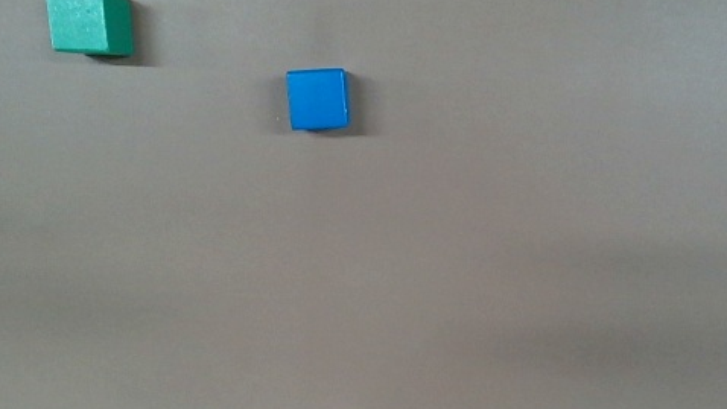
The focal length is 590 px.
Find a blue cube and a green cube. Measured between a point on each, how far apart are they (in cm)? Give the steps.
Blue cube: pixel (317, 90), depth ≈ 49.7 cm
Green cube: pixel (90, 22), depth ≈ 49.2 cm
Gap across the image ≈ 19.9 cm
Depth gap = 49.7 − 49.2 = 0.5 cm
Distance = √(gap across the image² + depth gap²) = √(19.9² + 0.5²) = 19.9 cm
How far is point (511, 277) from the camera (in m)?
0.604
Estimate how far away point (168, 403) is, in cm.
65.5
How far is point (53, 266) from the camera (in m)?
0.608
